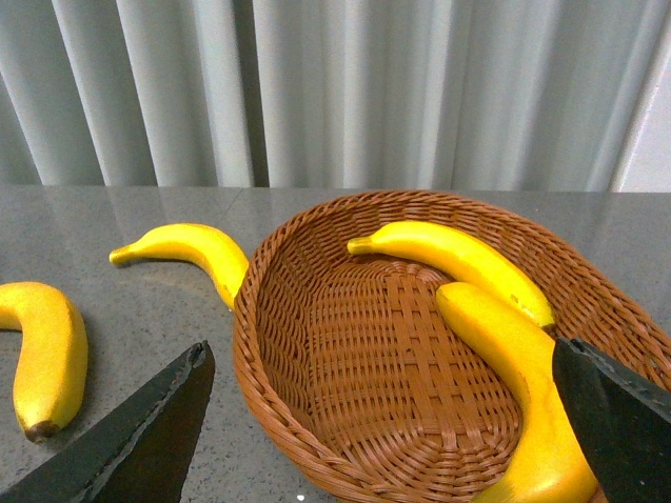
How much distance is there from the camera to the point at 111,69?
58.8 cm

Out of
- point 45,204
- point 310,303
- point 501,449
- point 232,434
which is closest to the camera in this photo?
point 501,449

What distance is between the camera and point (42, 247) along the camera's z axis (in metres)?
0.483

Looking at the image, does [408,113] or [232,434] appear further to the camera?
[408,113]

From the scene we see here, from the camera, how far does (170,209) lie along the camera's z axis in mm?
575

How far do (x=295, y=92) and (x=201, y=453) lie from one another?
497mm

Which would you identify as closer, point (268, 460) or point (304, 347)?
point (268, 460)

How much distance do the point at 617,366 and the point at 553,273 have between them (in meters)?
0.281

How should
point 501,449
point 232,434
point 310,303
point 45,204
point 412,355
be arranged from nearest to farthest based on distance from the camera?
point 501,449 → point 232,434 → point 412,355 → point 310,303 → point 45,204

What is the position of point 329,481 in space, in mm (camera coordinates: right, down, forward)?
(-3, 94, 170)

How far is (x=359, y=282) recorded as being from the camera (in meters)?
0.393

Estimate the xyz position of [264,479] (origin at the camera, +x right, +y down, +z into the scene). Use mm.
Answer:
(-40, 130, 236)

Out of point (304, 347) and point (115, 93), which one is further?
point (115, 93)

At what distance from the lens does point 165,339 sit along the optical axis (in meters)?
0.341

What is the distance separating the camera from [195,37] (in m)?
0.578

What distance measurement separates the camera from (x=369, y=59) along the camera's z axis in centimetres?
56.2

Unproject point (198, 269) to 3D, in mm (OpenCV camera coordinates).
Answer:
(-142, 19, 435)

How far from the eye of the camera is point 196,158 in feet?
2.188

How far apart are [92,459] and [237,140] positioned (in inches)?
23.52

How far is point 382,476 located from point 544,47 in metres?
0.572

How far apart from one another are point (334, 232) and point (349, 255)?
0.091 ft

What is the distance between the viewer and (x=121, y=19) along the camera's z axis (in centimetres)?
53.1

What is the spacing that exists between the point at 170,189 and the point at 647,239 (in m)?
0.648
